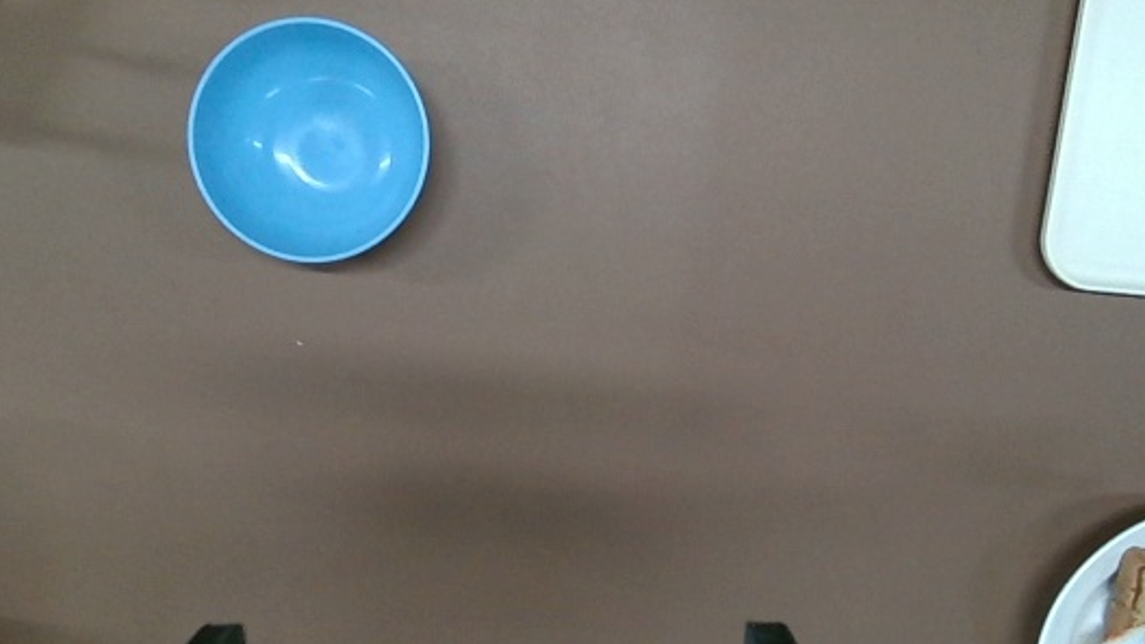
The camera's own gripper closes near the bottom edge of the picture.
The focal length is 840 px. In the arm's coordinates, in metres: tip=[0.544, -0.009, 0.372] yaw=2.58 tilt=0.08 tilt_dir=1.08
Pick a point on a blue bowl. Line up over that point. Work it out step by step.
Blue bowl: pixel (306, 120)
Spot straight below the gripper: (531, 323)
Error right in the image: about -0.131 m
Error up in the image: about 0.128 m
Image right, in the arm's axes = (cos(yaw), sin(yaw)) = (cos(2.58), sin(2.58)) = (-0.846, 0.533)
Image up, in the arm's axes = (-sin(yaw), cos(yaw)) = (-0.533, -0.846)
Move = error right * image right + error up * image up = -0.131 * (-0.846, 0.533) + 0.128 * (-0.533, -0.846) = (0.043, -0.178) m
Goal = tip + move = (0.544, -0.009) + (0.043, -0.178) = (0.587, -0.187) m
Distance to move = sqrt(0.043^2 + (-0.178)^2) = 0.183 m
Lined up before the move (within 0.02 m)? 0.183 >= 0.02, so no
